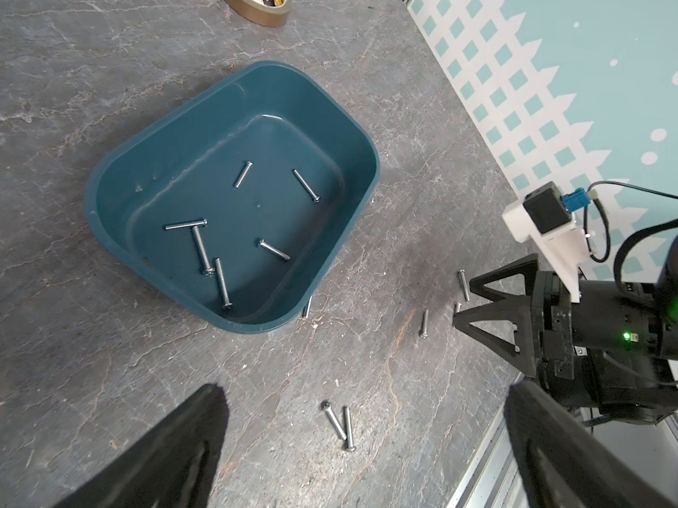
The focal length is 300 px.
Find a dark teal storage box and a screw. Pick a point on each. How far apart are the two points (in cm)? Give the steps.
Dark teal storage box: at (267, 119), depth ≈ 34.8 cm
Screw: at (327, 405), depth ≈ 27.1 cm
Gap in the image plane ≈ 28.5 cm
Depth gap = 34.8 − 27.1 = 7.7 cm
Straight-line distance = √(gap in the image plane² + depth gap²) = √(28.5² + 7.7²) = 29.5 cm
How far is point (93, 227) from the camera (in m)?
0.177
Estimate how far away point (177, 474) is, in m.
0.076
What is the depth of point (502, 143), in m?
0.691
